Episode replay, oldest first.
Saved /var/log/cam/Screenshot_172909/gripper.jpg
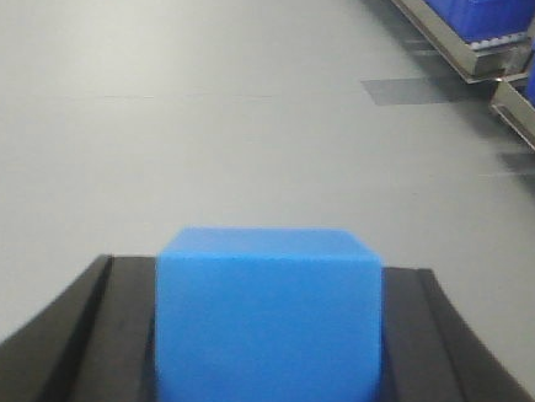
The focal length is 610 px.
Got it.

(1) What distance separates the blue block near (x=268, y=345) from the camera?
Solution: 10.3 centimeters
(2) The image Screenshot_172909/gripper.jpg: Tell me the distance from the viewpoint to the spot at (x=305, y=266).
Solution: 10.0 centimeters
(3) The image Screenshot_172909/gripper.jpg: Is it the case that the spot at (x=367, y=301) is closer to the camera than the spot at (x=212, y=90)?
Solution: yes
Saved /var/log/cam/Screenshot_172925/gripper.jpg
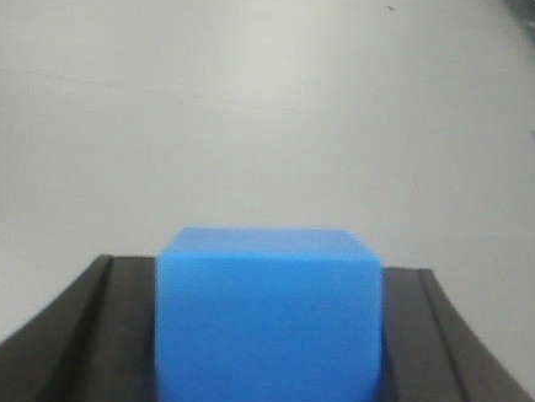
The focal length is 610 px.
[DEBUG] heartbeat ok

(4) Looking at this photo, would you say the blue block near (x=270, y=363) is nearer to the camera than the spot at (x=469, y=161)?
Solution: yes
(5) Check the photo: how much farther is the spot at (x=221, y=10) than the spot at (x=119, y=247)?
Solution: 75.0 centimeters
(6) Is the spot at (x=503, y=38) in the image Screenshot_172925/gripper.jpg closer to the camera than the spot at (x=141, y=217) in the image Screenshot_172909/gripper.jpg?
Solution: no
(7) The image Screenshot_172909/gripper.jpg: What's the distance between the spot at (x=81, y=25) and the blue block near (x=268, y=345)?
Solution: 193.7 centimeters
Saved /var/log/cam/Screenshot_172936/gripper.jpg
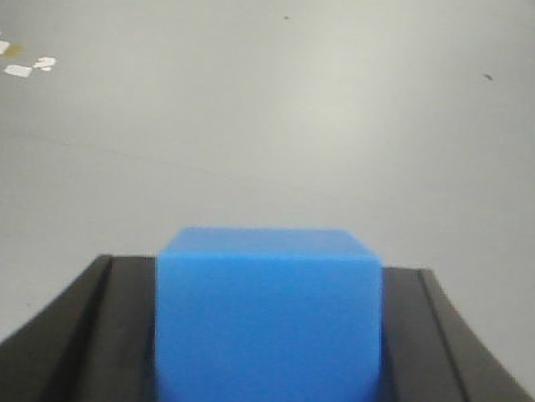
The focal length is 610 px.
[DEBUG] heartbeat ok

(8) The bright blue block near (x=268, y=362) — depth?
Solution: 11.1 centimeters
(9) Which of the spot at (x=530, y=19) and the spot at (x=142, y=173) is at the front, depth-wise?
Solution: the spot at (x=142, y=173)
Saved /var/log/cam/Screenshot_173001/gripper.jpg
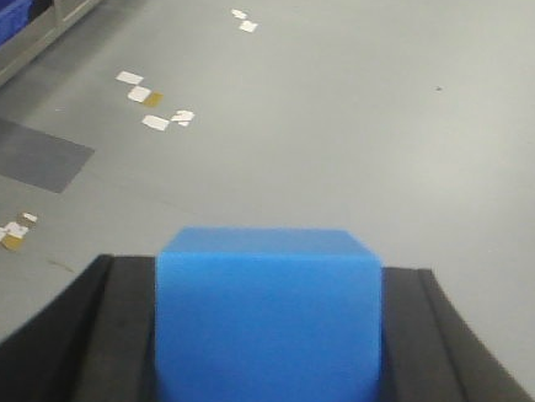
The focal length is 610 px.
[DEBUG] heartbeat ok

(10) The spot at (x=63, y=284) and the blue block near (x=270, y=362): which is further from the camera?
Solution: the spot at (x=63, y=284)
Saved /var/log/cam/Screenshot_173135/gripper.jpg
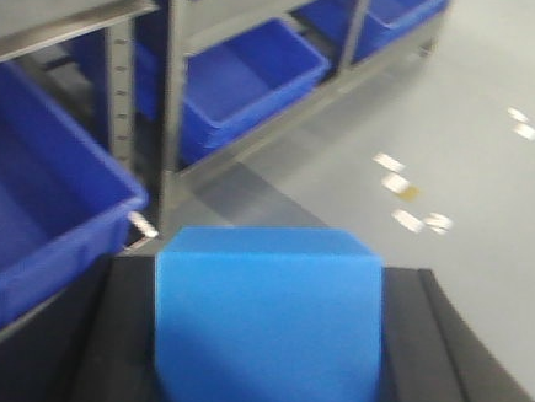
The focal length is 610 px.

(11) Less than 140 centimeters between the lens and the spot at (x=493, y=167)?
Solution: no
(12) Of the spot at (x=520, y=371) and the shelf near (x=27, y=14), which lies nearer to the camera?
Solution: the shelf near (x=27, y=14)
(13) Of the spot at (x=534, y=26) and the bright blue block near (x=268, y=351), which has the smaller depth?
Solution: the bright blue block near (x=268, y=351)
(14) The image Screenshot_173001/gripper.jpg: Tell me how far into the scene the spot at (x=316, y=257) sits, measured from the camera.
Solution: 10.1 centimeters
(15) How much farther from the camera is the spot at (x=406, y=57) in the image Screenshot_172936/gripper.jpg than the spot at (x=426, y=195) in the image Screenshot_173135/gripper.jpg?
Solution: 41.8 centimeters
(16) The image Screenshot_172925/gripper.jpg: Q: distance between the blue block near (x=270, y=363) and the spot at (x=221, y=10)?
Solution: 207.8 centimeters
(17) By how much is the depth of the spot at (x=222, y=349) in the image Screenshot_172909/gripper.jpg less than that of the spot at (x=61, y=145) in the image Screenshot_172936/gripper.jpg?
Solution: 139.6 centimeters
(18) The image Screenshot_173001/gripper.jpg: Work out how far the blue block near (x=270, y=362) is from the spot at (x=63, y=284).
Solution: 119.2 centimeters
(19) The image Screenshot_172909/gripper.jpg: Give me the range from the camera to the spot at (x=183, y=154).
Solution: 154.6 centimeters
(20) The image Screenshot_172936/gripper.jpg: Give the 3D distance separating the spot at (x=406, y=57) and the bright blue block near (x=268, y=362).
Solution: 206.2 centimeters
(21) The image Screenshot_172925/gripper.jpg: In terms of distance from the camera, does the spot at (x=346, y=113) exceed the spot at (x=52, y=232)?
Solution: yes
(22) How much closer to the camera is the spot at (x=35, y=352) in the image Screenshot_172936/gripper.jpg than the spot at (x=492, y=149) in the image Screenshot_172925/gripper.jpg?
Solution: 168.8 centimeters
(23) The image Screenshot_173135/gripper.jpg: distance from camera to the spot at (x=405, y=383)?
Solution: 8.4 centimeters
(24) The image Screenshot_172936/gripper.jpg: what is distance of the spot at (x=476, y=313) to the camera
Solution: 135.2 centimeters
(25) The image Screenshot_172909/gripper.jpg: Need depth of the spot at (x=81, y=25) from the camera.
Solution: 186.1 centimeters
